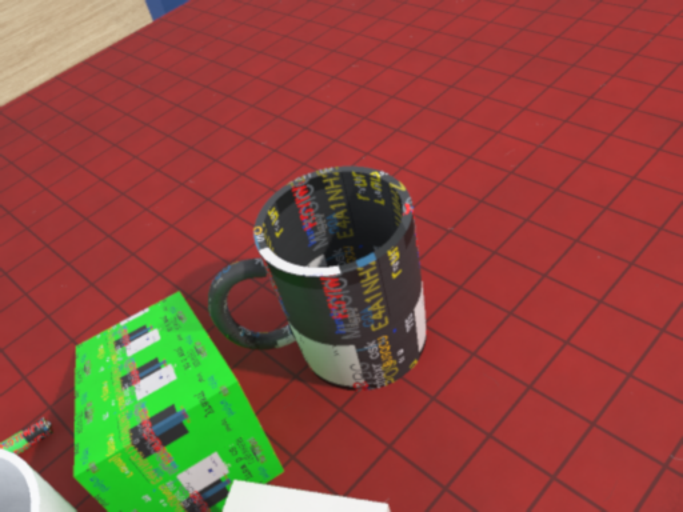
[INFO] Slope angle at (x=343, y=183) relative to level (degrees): 90
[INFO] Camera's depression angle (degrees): 44
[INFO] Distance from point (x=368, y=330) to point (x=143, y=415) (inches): 4.3
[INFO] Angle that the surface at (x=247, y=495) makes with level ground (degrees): 0
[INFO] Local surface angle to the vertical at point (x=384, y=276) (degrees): 1
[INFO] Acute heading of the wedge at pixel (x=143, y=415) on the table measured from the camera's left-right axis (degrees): 59
